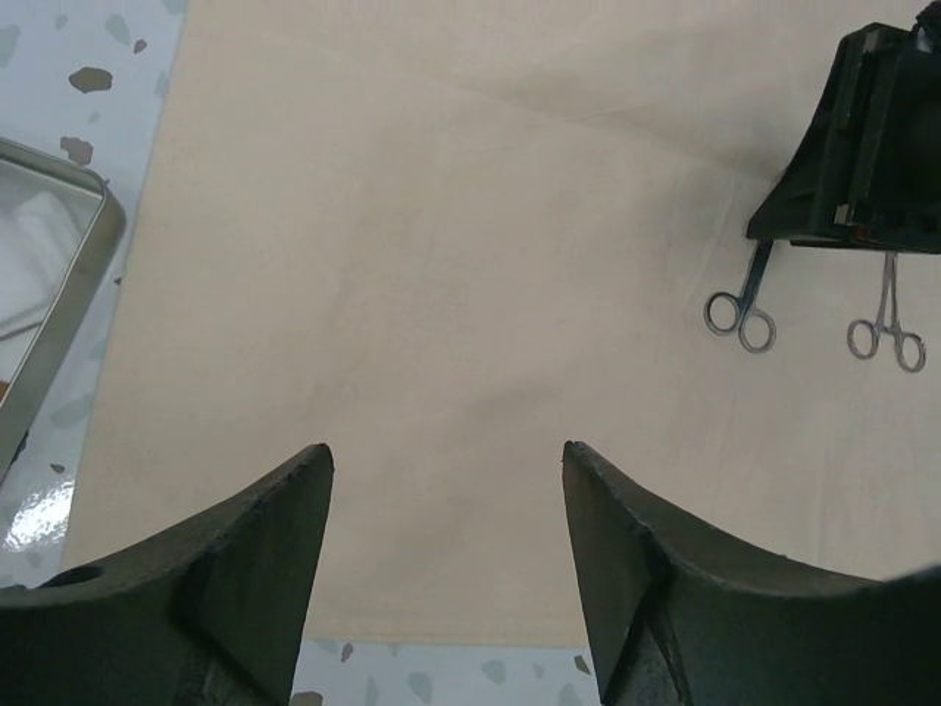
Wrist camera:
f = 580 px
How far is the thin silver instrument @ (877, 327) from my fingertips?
approx. 38.2 cm
